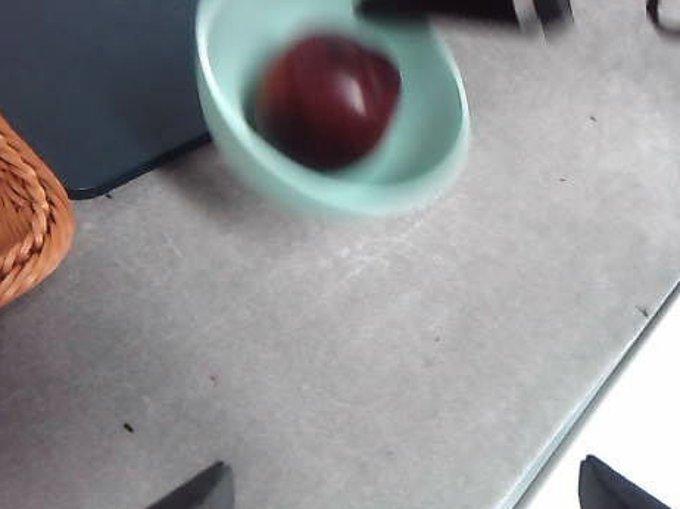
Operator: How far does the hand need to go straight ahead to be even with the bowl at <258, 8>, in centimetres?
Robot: 26.7 centimetres
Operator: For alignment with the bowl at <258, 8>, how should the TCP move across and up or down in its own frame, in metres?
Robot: 0.077 metres to the left, then 0.099 metres up
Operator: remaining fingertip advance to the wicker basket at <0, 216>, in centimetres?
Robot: 16.9 centimetres
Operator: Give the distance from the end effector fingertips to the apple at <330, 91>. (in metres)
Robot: 0.234 metres
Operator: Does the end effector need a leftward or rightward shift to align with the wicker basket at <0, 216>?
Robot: left
